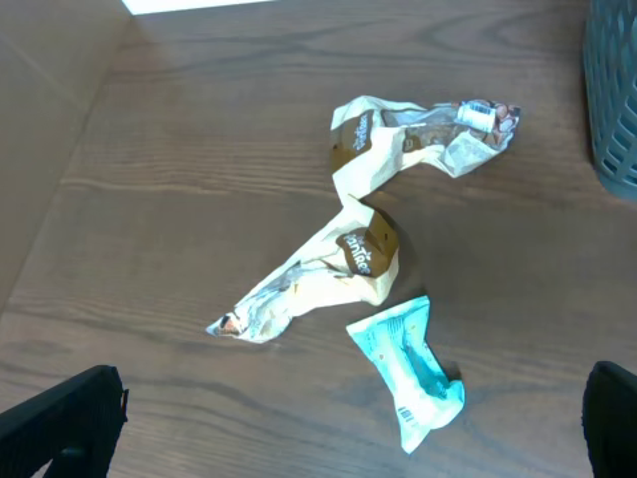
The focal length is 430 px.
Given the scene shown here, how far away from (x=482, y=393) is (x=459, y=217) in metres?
0.18

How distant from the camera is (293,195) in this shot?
53.6cm

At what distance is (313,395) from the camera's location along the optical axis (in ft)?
1.44

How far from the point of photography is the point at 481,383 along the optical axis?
1.319 feet

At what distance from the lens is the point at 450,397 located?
368 mm

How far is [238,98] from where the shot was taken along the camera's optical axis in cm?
62.4

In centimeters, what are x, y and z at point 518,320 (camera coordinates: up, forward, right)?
(-7.9, 41.3, 19.4)

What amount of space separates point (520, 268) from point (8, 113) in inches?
26.38

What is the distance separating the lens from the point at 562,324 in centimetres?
40.2

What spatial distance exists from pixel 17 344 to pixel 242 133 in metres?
0.40

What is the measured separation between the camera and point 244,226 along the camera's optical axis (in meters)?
0.54

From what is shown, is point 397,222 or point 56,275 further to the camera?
point 56,275

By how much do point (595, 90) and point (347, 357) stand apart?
0.36 m

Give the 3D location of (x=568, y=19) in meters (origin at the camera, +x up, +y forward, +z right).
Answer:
(0.275, 0.527, 0.313)

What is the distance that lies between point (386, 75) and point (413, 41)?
6.3cm

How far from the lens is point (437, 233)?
0.47 m

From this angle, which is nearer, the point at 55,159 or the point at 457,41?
the point at 457,41

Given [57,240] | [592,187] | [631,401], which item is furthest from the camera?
[57,240]

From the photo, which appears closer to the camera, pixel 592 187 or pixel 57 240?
pixel 592 187

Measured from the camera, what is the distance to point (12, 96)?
588 mm

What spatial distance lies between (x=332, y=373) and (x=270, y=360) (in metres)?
0.07

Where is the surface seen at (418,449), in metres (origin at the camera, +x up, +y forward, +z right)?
(-0.195, 0.396, 0.093)

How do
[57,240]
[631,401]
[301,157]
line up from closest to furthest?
[631,401] → [301,157] → [57,240]
